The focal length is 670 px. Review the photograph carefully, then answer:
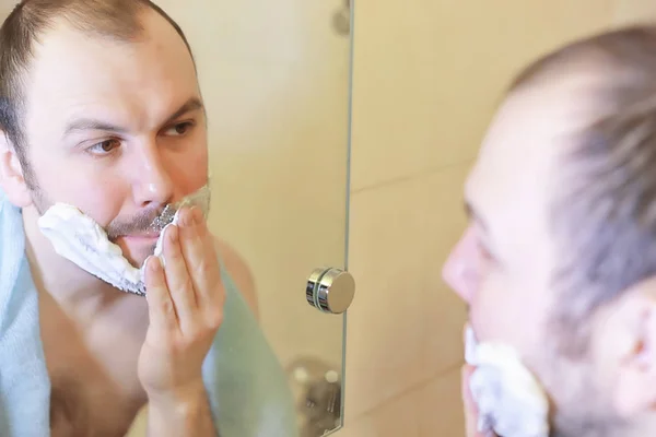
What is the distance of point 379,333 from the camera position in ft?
2.99

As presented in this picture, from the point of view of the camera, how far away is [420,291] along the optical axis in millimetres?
954

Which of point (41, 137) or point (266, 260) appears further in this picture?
point (266, 260)

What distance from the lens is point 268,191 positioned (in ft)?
2.02

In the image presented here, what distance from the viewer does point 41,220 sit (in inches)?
18.2

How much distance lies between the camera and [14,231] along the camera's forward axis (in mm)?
461

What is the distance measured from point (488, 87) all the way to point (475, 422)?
0.55 metres

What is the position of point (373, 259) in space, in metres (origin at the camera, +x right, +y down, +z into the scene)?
(0.06, 0.05, 0.87)

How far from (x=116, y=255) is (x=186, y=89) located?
134mm

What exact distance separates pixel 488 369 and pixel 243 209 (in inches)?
9.7

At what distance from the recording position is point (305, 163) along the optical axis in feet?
2.18

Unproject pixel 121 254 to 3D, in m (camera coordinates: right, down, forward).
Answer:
(-0.15, 0.03, 0.49)

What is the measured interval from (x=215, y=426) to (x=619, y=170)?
0.40m

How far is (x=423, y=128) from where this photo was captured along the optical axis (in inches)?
34.7

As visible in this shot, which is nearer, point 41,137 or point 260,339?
point 41,137

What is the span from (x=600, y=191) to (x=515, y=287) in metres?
0.09

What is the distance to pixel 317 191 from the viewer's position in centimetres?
70

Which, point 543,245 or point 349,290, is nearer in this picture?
point 543,245

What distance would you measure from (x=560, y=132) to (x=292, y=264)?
1.07 ft

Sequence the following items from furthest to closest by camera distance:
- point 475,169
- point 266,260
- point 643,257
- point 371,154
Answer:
point 371,154 → point 266,260 → point 475,169 → point 643,257

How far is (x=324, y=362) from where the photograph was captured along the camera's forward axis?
29.9 inches

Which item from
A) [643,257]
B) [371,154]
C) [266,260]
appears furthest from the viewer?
[371,154]

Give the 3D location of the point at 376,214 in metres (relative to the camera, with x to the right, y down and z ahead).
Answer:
(0.06, 0.00, 0.85)
